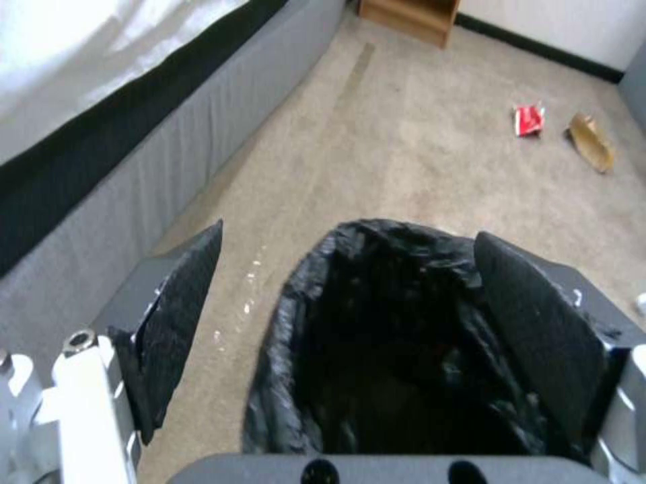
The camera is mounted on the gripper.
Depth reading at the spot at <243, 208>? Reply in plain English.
The distance from the camera to the spot at <243, 208> is 69.2 centimeters.
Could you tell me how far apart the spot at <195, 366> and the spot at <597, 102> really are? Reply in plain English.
Between the spot at <195, 366> and the spot at <597, 102>, the distance is 175.6 centimeters.
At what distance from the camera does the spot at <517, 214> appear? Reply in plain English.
The distance between the camera and the spot at <517, 214> comes out to 86.3 centimeters.
